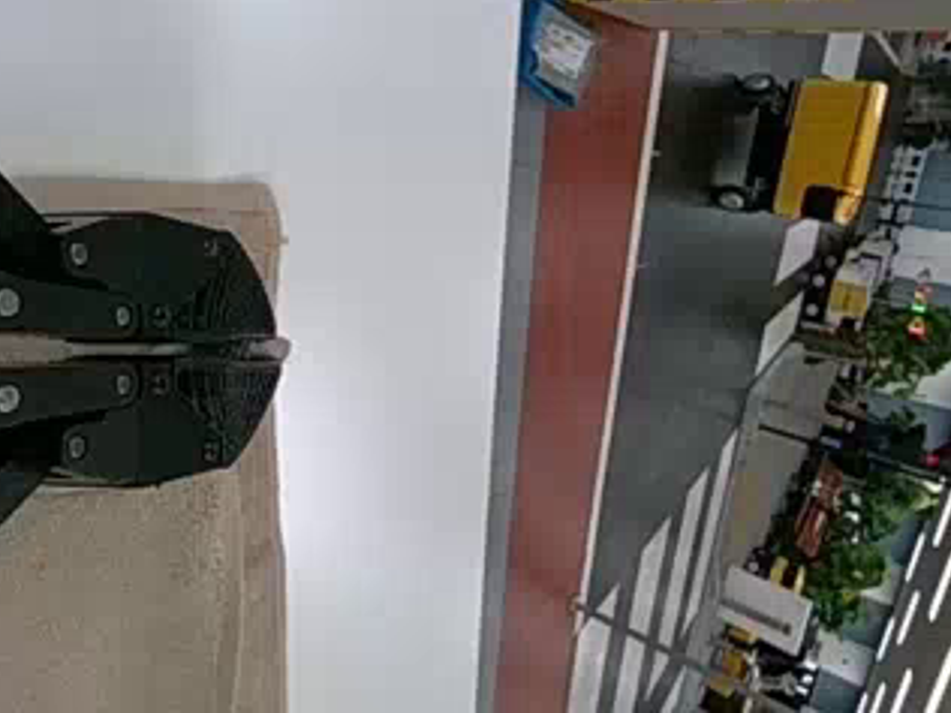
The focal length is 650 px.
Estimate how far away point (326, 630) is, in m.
0.489
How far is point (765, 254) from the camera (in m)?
5.518
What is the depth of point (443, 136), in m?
0.460
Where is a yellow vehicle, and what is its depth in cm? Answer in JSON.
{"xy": [814, 118], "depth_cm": 341.0}
